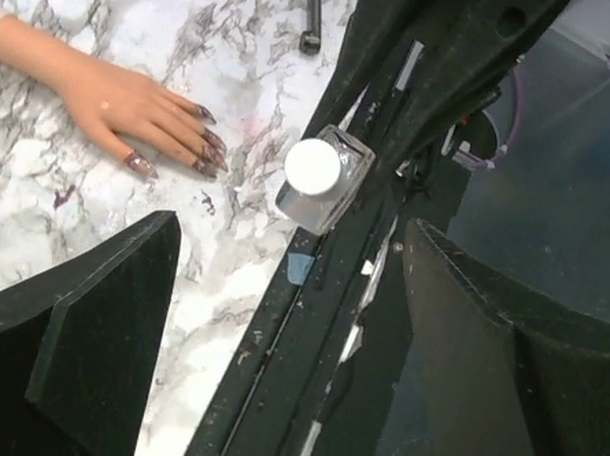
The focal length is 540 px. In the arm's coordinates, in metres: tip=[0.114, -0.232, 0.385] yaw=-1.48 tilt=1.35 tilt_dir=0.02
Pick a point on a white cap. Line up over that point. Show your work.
White cap: pixel (313, 167)
Spot straight below the gripper: (178, 369)
Error right in the image ≈ 0.003 m
Error up in the image ≈ 0.014 m
Image right, in the arm's axes = (cos(yaw), sin(yaw)) = (cos(-1.48), sin(-1.48)) = (0.091, -0.996)
Image up, in the arm's axes = (-sin(yaw), cos(yaw)) = (0.996, 0.091)
Move = error right × image right + error up × image up = 0.003 × (0.091, -0.996) + 0.014 × (0.996, 0.091) = (0.014, -0.002) m
New position = tip + move = (0.114, -0.232) + (0.014, -0.002) = (0.128, -0.234) m
Distance to move = √(0.014² + (-0.002)²) = 0.014 m
Lined up before moving (within 0.02 m)? 0.014 < 0.02, so yes
